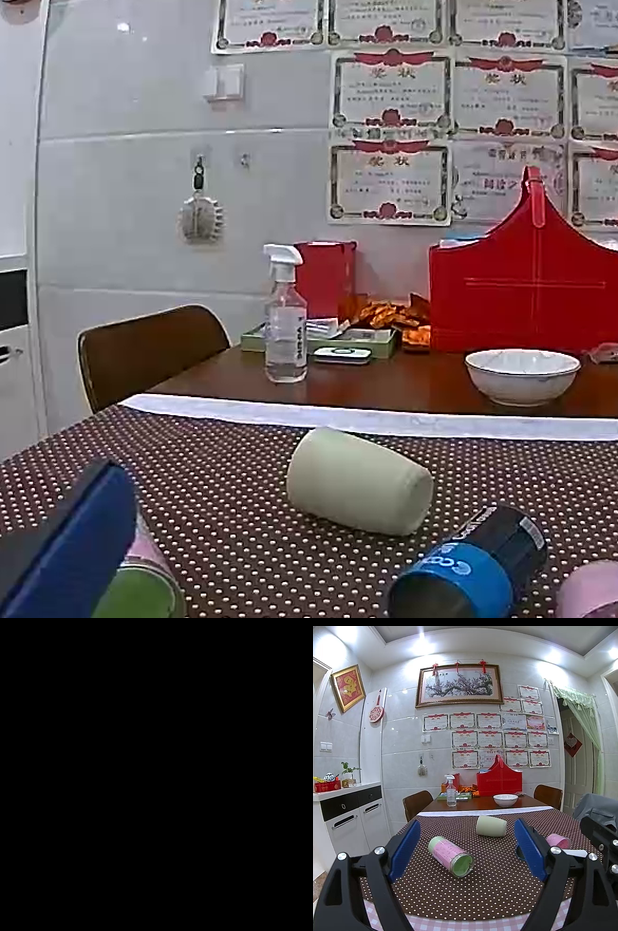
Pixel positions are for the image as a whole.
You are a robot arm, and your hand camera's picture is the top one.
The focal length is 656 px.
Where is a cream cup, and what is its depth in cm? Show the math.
Pixel: (359, 479)
Opposite edges: (290, 461), (429, 508)
Size in pixels = √((429 − 290)² + (508 − 461)²) = 147 px
Actual size ≈ 12.1 cm
Depth = focal length × actual size ÷ size in pixels = 656 × 12.1 ÷ 147 = 54.0 cm
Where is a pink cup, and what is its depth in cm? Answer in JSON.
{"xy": [613, 610], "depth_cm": 32.3}
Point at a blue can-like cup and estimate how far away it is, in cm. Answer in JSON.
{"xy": [470, 585], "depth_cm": 34.9}
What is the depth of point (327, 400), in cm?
93.3
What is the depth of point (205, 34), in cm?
149.5
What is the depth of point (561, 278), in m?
1.244
